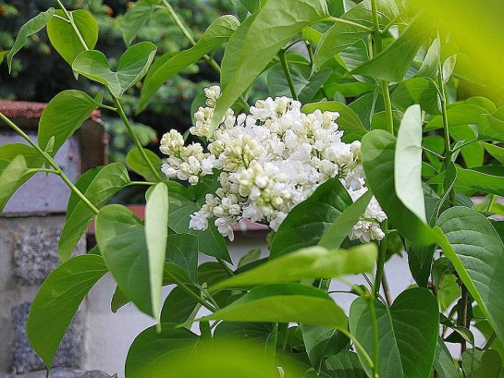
For a two-finger grasp, how wide is the white lilac flower cluster at column 267, row 164?
a. 4.3cm
b. 6.2cm
c. 8.8cm
Answer: c
Seen from the camera, which is farther off, the green leaf at column 306, row 267 or the heart-shaped leaf at column 479, row 262?
a. the green leaf
b. the heart-shaped leaf
Answer: b
Give me the longest visible dimension of the green leaf at column 306, row 267.
a. 13.6cm
b. 9.0cm
c. 6.0cm
Answer: b
what depth is the white lilac flower cluster at column 267, row 164 at
a. 39.8cm
b. 64.3cm
Answer: b
